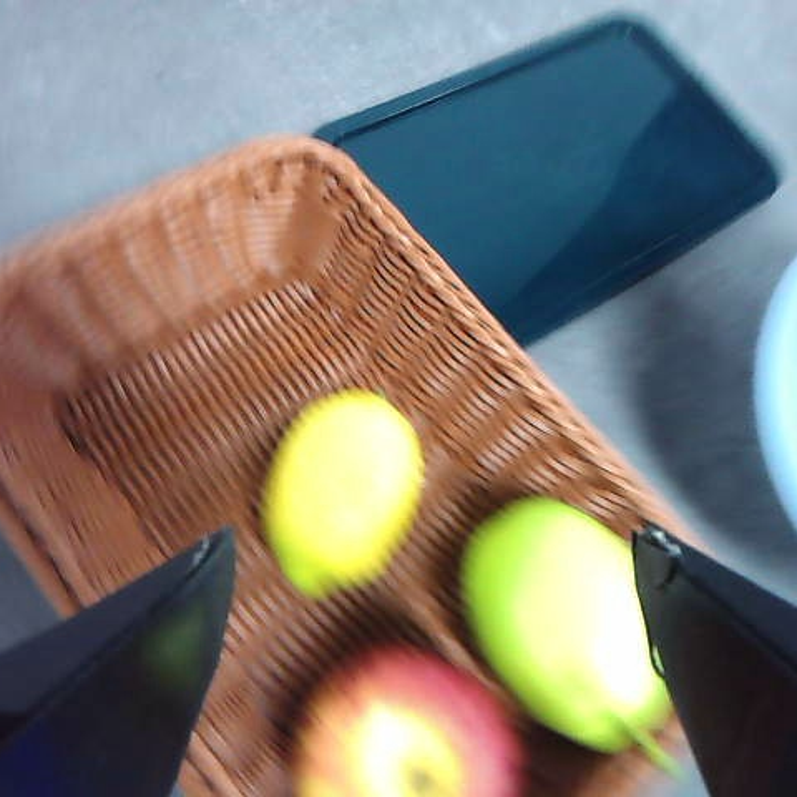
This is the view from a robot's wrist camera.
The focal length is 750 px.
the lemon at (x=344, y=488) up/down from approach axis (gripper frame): Down 6.0 cm.
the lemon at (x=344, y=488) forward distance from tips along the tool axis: 14.0 cm.
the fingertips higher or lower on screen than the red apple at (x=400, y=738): Higher.
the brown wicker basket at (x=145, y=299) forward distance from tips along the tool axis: 21.8 cm.
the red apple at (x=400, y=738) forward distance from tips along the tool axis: 7.3 cm.
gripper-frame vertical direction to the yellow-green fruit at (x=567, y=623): Down.
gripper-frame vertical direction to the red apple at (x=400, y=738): Down.
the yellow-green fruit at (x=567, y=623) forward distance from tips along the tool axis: 10.3 cm.
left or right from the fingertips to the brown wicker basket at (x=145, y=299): Left.
